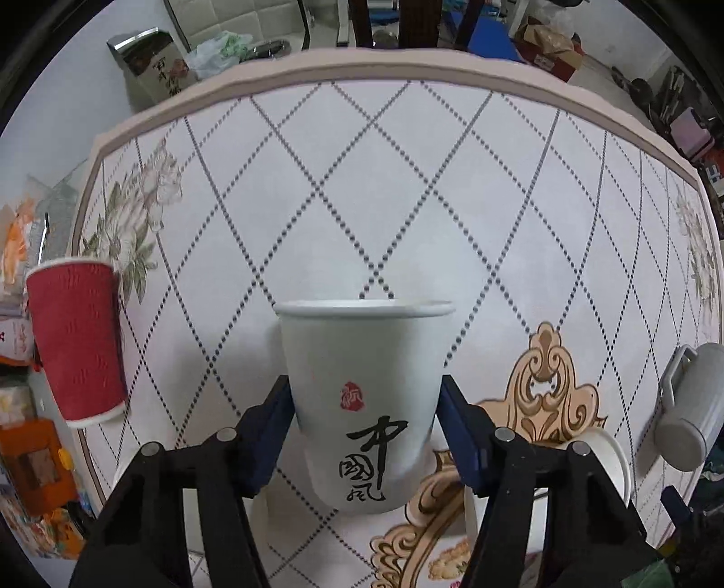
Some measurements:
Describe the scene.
A black two-fingered gripper is around a white paper cup with Chinese characters on it, above a table with a diamond-patterned cover. Other cups, including a red one and a grey mug, are around the table. Assorted clutter is visible beyond the table's edges.
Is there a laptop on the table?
No, there isn't.
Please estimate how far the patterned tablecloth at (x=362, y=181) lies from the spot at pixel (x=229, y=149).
Straight line: 106 mm.
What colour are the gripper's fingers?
The gripper's fingers are black.
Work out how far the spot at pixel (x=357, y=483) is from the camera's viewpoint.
Roughly 92 mm.
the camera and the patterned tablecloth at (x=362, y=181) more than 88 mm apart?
yes
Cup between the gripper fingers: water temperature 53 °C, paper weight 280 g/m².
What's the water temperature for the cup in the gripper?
The water temperature is 53 °C.
